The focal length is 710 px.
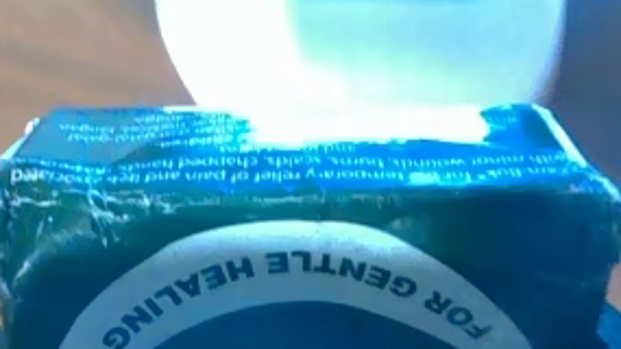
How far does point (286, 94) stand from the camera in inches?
5.80

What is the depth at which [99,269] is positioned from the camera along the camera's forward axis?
0.215 feet

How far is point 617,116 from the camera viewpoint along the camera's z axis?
202 mm

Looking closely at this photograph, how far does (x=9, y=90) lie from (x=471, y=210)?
19.3 centimetres

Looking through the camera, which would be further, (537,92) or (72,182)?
(537,92)

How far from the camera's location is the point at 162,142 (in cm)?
7.2

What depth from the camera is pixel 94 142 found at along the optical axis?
0.07 metres

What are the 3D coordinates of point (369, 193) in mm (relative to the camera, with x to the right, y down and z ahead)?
(5, 2, 65)

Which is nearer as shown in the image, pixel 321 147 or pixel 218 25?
pixel 321 147

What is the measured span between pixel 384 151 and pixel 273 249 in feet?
0.05

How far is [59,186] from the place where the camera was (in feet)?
0.21

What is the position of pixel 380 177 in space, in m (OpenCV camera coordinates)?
(0.006, 0.000, 0.066)

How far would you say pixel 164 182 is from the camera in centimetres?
6.5

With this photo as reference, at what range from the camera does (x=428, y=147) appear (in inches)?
2.81

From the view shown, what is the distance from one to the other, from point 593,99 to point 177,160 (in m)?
0.17

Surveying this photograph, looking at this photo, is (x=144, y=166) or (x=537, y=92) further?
(x=537, y=92)

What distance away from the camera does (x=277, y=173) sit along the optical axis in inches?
2.63

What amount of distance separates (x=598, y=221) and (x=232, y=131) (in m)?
0.04

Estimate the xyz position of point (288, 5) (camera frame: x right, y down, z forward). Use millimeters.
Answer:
(-5, -35, 145)

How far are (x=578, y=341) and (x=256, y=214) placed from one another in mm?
34
